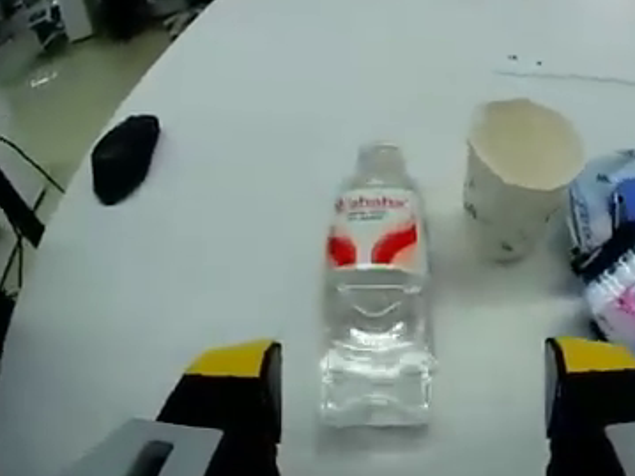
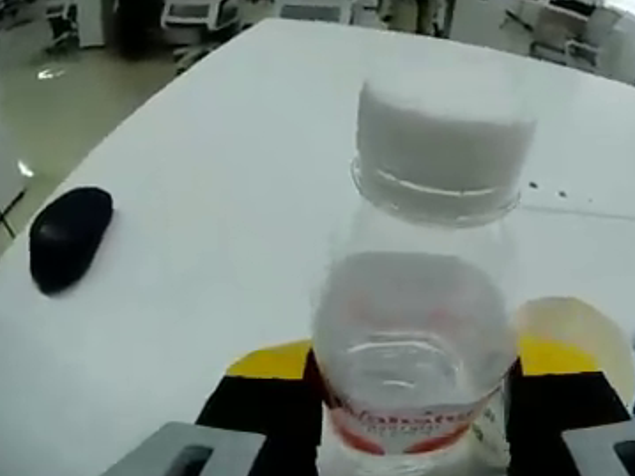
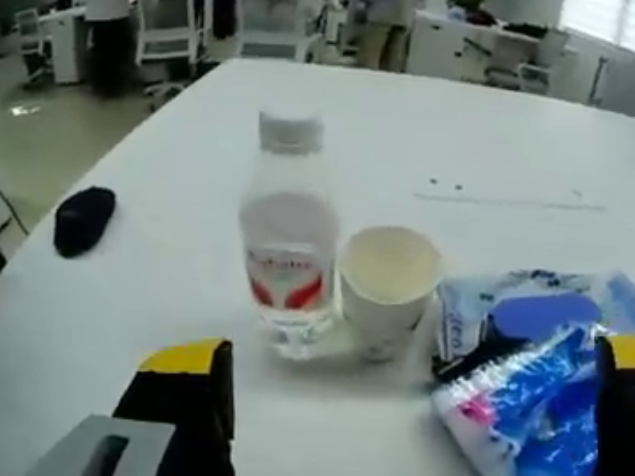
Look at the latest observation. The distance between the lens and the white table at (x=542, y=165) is 523 mm.
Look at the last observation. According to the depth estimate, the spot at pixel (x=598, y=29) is 2558 mm from the camera.
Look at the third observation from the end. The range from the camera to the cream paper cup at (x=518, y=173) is 155 mm.
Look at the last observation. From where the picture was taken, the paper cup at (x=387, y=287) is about 222 mm away.
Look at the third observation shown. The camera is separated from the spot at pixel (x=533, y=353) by 223 mm.
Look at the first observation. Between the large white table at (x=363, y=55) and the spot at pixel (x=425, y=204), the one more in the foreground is the spot at pixel (x=425, y=204).
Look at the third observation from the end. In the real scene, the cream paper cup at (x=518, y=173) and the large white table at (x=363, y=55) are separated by 298 mm, point to point.
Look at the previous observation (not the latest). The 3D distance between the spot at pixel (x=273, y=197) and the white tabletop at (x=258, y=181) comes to 27 mm.
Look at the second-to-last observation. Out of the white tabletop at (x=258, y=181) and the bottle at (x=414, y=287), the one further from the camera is the white tabletop.
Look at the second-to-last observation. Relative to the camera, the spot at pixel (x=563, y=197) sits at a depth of 320 mm.
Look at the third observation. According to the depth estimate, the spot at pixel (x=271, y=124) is 166 mm from the camera.
